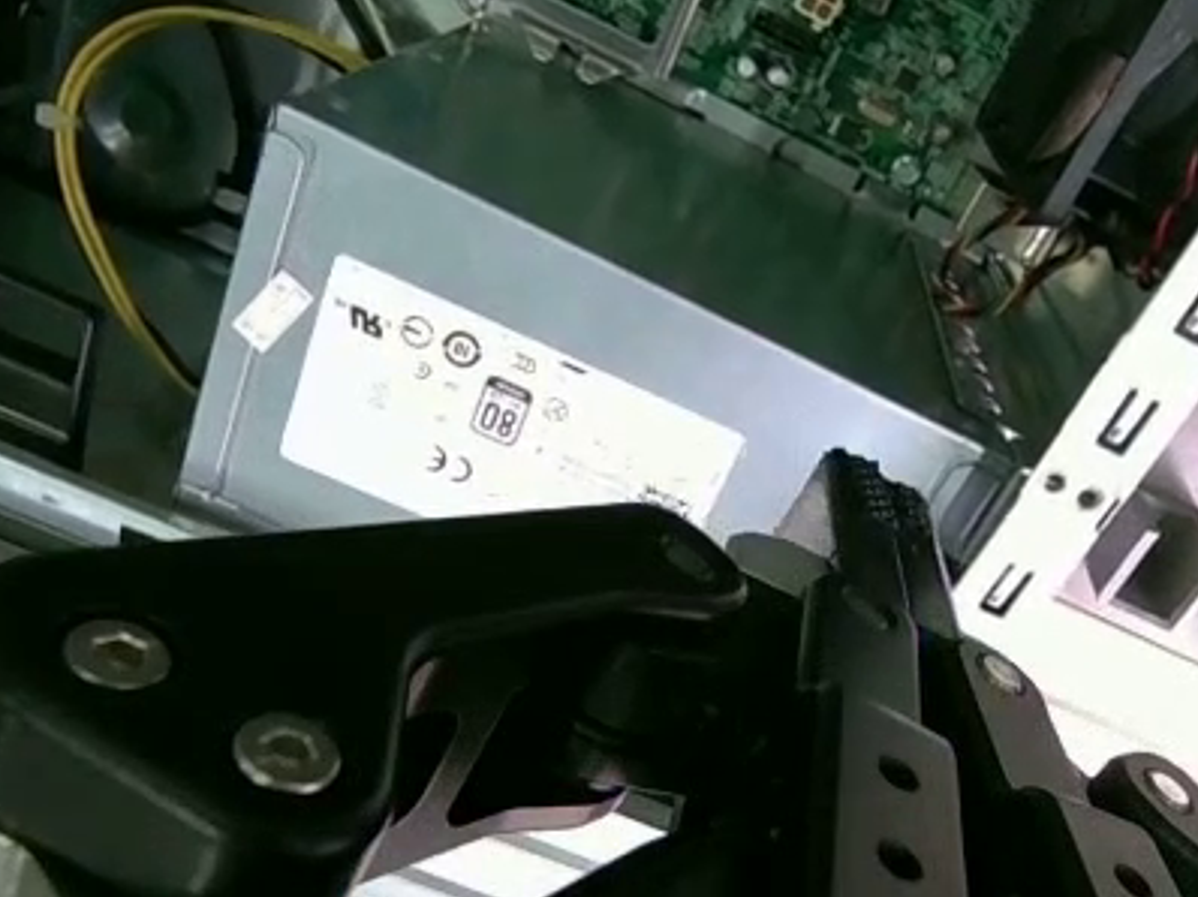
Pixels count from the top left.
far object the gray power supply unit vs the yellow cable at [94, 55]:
The yellow cable.
